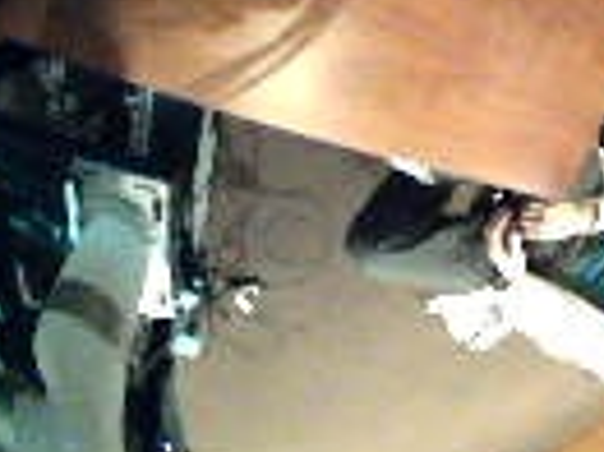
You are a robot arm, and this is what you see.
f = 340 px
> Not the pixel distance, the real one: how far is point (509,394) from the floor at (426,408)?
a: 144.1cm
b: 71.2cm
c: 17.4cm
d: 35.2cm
b
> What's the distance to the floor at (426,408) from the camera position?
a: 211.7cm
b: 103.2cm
a
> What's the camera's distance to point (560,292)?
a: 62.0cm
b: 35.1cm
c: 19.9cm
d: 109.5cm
a
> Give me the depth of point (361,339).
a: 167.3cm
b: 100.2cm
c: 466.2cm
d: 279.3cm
a
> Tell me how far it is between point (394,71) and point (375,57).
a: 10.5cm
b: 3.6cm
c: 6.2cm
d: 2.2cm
d
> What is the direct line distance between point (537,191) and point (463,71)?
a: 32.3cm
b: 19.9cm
b
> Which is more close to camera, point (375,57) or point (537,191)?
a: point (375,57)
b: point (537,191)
a
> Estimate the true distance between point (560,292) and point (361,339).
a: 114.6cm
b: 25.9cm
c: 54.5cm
a
